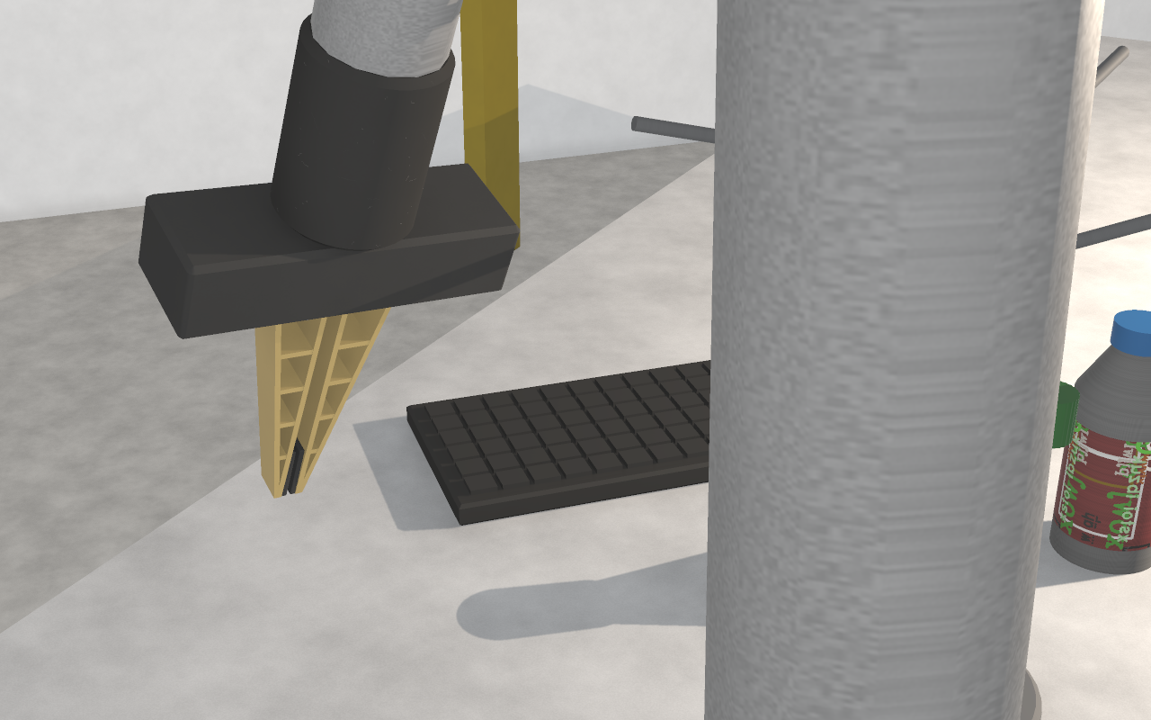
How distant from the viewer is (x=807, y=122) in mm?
186

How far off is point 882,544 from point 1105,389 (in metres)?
0.622

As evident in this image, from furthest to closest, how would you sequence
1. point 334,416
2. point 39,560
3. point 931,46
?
point 39,560
point 334,416
point 931,46

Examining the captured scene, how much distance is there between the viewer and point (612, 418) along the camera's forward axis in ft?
3.069

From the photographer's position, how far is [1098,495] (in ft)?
2.615

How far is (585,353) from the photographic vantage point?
3.467 feet

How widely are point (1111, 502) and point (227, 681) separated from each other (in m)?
0.463

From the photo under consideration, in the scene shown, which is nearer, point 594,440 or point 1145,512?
point 1145,512

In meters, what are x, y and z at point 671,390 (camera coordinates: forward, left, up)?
(0.969, -0.061, -0.019)

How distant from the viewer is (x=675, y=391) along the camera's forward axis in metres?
0.967

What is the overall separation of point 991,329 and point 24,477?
2145 millimetres

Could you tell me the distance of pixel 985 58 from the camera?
178 mm

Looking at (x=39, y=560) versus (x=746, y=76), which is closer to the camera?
(x=746, y=76)

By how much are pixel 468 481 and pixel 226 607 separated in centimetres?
15.7

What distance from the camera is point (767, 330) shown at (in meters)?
0.201

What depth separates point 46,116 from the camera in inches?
118.85

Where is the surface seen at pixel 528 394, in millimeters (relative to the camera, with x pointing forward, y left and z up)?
(963, 30, -22)

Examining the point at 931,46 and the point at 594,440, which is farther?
the point at 594,440

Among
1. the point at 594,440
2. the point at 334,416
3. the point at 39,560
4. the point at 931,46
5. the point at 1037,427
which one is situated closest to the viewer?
the point at 931,46

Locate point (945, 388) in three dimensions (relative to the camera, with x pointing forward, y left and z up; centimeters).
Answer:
(19.5, -4.8, -0.4)

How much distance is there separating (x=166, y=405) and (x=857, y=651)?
2.251m

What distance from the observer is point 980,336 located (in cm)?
19.3

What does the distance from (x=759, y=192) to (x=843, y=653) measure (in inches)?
2.63
